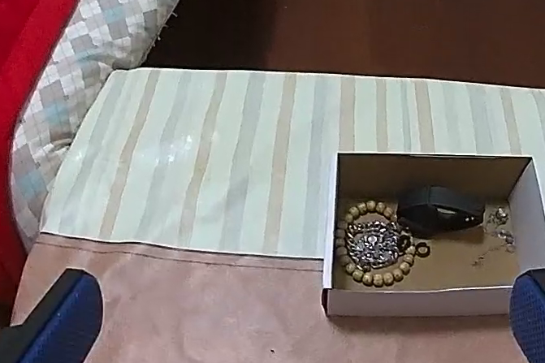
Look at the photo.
Along the camera's viewing axis, the dark case is 418 mm out.
The true width of the dark case is 76 mm.
